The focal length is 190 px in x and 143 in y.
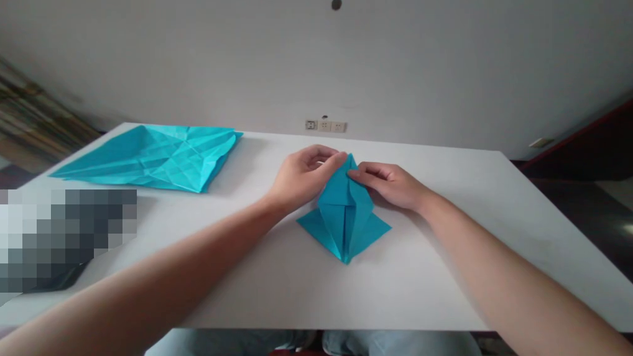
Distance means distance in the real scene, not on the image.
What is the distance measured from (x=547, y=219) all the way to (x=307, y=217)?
1.364 ft

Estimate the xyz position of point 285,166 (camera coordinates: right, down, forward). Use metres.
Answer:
(-0.039, -0.019, 0.254)

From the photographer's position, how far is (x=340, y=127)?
4.117 feet

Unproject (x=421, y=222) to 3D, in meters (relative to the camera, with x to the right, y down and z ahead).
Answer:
(0.168, 0.094, 0.290)

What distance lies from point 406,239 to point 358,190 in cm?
11.8

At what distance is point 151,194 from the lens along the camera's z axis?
306mm

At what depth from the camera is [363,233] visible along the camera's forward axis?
0.258m

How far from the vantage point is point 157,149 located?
394 millimetres

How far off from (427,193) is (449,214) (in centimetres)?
4.4

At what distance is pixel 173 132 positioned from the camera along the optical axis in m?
0.429

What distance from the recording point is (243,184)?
1.121ft

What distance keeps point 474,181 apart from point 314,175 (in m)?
0.350

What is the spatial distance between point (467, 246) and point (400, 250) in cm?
7.9

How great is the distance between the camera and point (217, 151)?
38.3cm

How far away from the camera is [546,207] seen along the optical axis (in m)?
0.324

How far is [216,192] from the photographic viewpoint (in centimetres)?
32.3

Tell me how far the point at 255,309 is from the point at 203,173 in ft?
0.910

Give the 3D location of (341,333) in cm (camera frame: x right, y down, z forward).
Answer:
(7.7, 62.5, 51.4)
